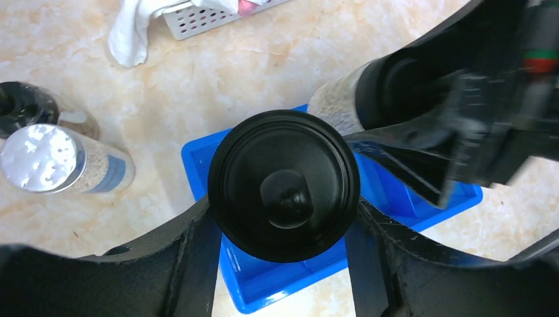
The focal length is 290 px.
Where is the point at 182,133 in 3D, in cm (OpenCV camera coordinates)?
(-14.3, -3.5, 40.0)

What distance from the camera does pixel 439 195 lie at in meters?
0.167

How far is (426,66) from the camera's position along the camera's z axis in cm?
17.9

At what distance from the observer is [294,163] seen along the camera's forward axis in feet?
0.371

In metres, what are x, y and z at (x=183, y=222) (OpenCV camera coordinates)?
(-0.034, 0.021, 0.096)

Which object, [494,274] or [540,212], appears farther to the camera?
[540,212]

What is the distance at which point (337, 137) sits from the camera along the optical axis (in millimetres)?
116

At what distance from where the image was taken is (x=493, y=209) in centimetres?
47.6

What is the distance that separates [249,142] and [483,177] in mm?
129

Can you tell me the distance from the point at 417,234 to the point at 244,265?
33.9 cm

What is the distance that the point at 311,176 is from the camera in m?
0.113

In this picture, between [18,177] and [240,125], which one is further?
[18,177]

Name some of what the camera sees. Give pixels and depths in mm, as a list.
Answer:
- silver cap (41, 158): 230 mm

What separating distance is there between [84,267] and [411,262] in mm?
66

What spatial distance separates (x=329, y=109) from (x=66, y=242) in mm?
367

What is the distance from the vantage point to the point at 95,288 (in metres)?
0.048

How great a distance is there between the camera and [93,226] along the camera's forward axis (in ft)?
1.196

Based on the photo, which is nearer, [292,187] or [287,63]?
[292,187]
